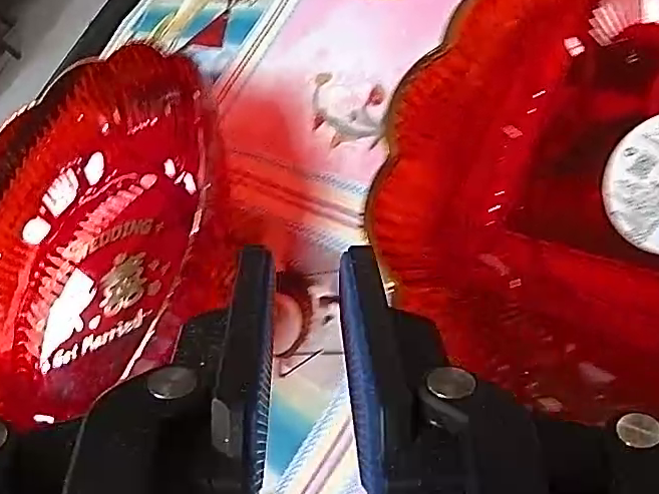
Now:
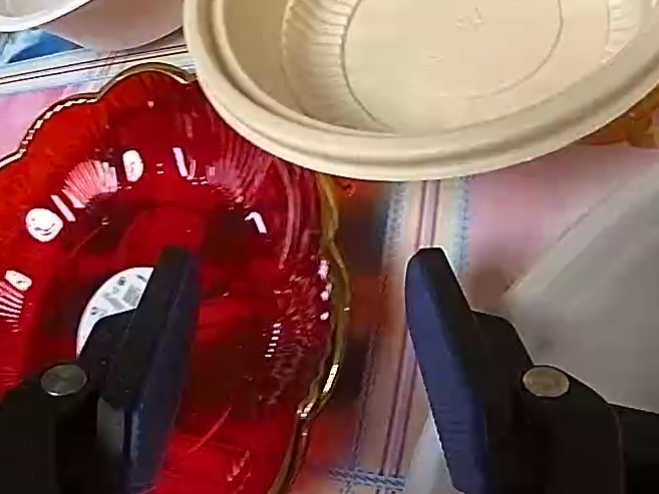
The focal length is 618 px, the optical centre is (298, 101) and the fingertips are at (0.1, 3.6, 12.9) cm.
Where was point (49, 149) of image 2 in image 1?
out of view
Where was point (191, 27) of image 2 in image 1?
out of view
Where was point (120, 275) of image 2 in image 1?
out of view
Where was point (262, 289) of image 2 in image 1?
out of view
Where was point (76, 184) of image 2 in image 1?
[609, 10]
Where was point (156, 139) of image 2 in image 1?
out of view
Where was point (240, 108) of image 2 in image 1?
out of view
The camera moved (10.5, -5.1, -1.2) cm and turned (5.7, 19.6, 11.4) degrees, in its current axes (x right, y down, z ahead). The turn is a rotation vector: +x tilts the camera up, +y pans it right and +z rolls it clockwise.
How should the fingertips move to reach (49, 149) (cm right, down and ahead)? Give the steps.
Match in image 1: out of view, so can't triangulate
Depth by eye ≈ 21.0 cm
Right of the camera ≈ -9.0 cm
Down from the camera ≈ 1.7 cm
Offset = (right, down, depth) - fingertips = (-9.0, 1.7, 21.0) - (0.1, 3.6, 12.9) = (-9.1, -1.9, 8.1) cm
Would the fingertips close on that exact spot? no
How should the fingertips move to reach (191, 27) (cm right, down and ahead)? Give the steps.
Match in image 1: out of view, so can't triangulate
Depth by eye ≈ 16.6 cm
Right of the camera = (x - centre x) · depth / focal length = (191 - 298) · 16.6 / 618 = -2.9 cm
Down from the camera = (y - centre y) · depth / focal length = (27 - 101) · 16.6 / 618 = -2.0 cm
Offset = (right, down, depth) - fingertips = (-2.9, -2.0, 16.6) - (0.1, 3.6, 12.9) = (-3.0, -5.6, 3.7) cm
Would the fingertips close on that exact spot? no
